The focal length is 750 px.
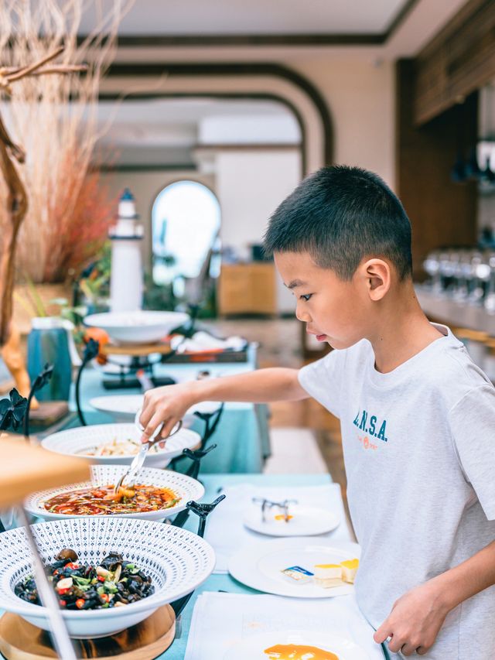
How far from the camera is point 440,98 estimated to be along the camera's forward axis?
5.64 m

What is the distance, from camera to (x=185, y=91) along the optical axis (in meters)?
6.52

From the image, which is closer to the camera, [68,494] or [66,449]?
[68,494]

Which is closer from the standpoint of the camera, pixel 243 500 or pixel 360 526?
pixel 360 526

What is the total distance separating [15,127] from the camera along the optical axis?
90.4 inches

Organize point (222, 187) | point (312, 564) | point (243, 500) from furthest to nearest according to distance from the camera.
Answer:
point (222, 187)
point (243, 500)
point (312, 564)

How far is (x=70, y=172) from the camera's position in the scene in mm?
2398

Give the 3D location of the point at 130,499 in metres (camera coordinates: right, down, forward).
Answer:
(-0.16, 0.23, 1.03)

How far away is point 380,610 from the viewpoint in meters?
0.96

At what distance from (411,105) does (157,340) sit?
521cm

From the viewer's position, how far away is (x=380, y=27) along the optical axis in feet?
19.2

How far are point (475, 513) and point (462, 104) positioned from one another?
6.15 metres

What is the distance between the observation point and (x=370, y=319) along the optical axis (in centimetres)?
97

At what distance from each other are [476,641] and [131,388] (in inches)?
55.3

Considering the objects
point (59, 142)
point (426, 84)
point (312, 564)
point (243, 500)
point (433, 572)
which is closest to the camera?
point (433, 572)

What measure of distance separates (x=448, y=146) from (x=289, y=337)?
3287 millimetres

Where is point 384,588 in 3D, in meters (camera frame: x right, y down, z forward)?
(0.18, 0.34, 0.97)

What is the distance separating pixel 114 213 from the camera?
3.70 m

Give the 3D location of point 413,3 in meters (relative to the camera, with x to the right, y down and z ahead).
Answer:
(1.10, -2.16, 4.94)

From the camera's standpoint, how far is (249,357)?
2697mm

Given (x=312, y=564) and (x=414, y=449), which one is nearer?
(x=414, y=449)

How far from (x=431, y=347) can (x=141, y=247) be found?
187 cm

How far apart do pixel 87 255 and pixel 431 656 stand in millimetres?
2069
